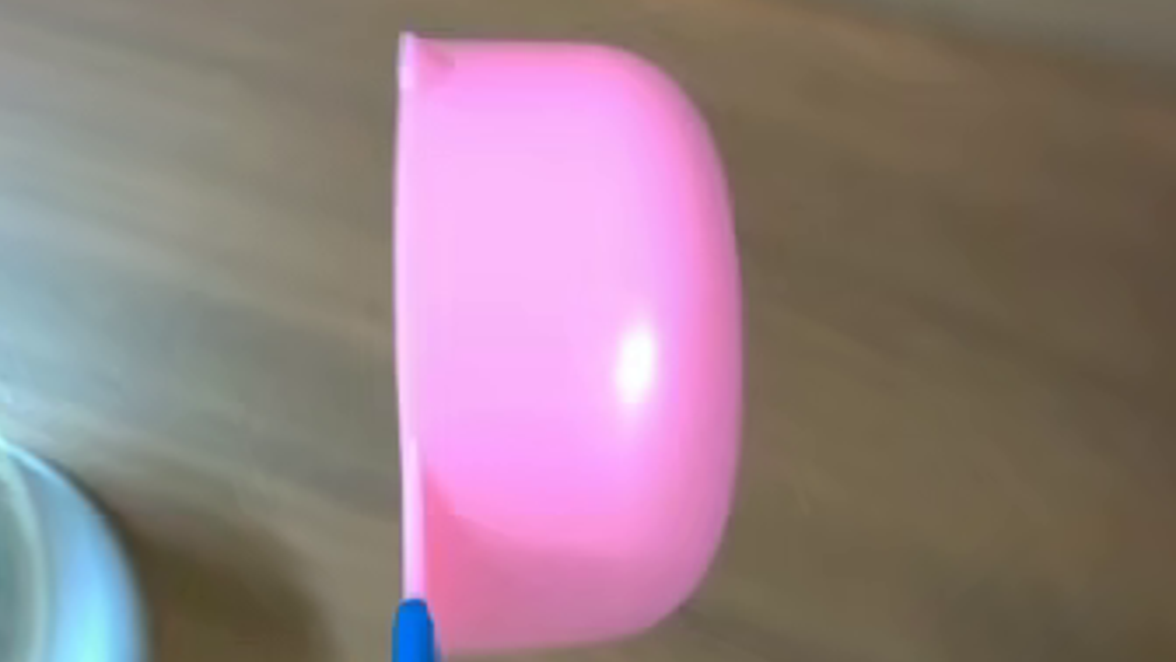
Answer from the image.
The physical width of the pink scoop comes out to 0.033 m.
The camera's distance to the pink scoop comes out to 0.105 m.
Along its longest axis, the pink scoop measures 0.062 m.
